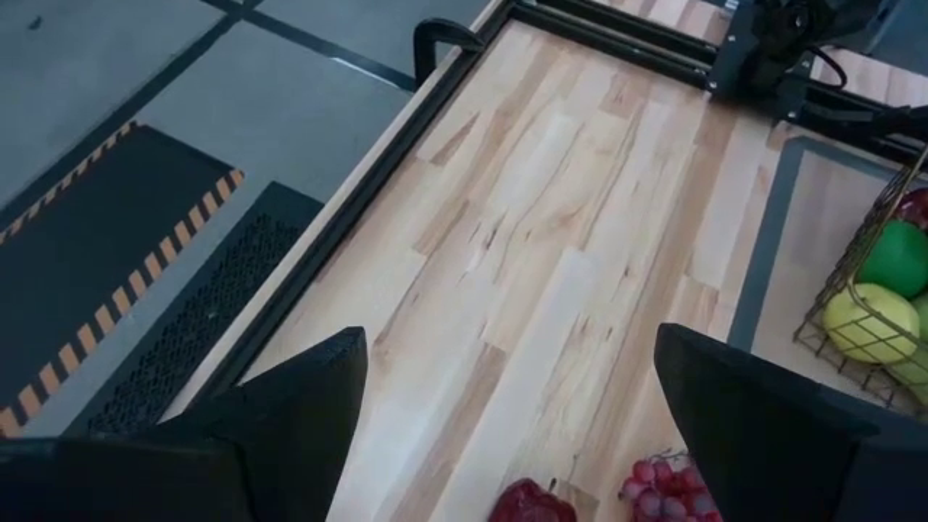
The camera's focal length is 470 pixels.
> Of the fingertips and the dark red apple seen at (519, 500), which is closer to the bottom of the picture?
the dark red apple seen at (519, 500)
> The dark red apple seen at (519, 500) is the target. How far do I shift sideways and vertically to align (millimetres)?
right 31, down 259
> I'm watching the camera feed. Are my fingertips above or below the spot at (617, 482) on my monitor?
above
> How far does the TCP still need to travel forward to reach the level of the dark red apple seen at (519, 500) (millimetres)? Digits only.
200
